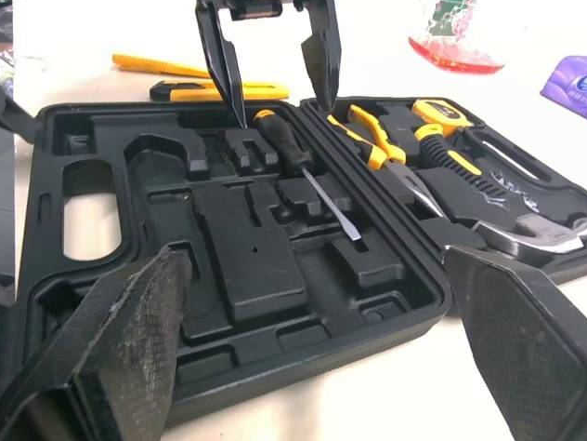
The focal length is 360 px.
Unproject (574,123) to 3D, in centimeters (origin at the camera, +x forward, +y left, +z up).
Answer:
(47.7, -37.1, 12.8)

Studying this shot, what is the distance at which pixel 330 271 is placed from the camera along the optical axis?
0.19 m

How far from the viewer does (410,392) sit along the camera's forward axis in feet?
0.51

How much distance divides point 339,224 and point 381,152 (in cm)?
9.1

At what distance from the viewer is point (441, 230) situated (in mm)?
214

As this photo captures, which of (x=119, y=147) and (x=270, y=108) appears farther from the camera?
(x=270, y=108)

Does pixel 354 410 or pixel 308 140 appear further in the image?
pixel 308 140

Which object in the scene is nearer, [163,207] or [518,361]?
[518,361]

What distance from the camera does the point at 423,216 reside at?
9.34 inches

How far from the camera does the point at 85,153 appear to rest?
9.37 inches

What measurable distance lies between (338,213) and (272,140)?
0.294ft

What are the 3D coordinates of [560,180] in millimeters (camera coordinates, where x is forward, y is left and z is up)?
(272, -201, 30)

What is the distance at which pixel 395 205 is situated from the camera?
228mm

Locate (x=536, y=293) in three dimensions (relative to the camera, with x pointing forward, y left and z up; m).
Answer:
(0.067, -0.045, -0.014)

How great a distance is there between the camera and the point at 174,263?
90 millimetres

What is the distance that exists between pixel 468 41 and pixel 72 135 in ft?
2.00

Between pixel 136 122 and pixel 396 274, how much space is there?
0.20 metres

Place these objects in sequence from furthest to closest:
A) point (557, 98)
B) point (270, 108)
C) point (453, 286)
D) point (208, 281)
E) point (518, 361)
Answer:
point (557, 98), point (270, 108), point (208, 281), point (453, 286), point (518, 361)

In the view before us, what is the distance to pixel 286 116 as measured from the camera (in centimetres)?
30.1

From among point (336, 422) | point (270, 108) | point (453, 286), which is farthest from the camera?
point (270, 108)

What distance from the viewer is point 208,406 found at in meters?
0.13

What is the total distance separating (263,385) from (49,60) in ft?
1.38

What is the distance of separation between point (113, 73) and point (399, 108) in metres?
0.29
